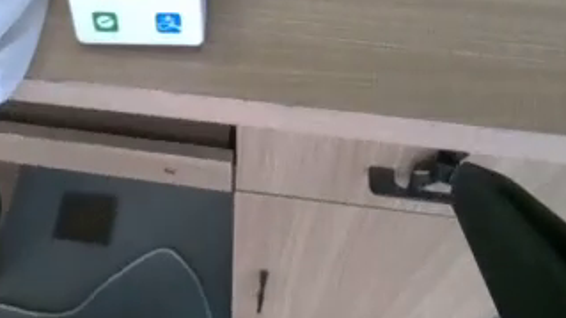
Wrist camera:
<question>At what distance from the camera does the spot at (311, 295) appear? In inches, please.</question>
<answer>27.1 in or so.</answer>
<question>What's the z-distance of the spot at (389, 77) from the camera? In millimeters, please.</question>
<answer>Looks like 459 mm.</answer>
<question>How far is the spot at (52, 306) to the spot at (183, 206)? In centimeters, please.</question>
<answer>They're about 31.6 cm apart.</answer>
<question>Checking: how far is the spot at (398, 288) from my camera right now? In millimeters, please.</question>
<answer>The spot at (398, 288) sits about 644 mm away.</answer>
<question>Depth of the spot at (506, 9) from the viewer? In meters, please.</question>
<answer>0.510 m or so.</answer>
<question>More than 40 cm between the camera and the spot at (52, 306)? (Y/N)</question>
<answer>Y.</answer>
